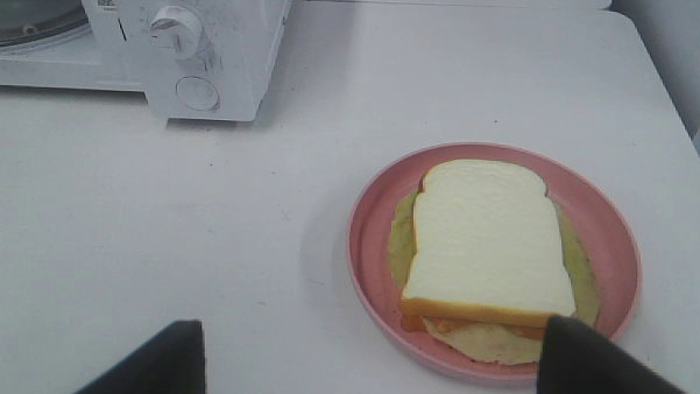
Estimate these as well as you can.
(1) Say whether the round pink plate near (x=373, y=267) is less than 600 mm from the pincer tips. (Y/N)
Solution: Y
(2) Is the gripper more to the left than the sandwich near (x=489, y=250) is? (Y/N)
Solution: Y
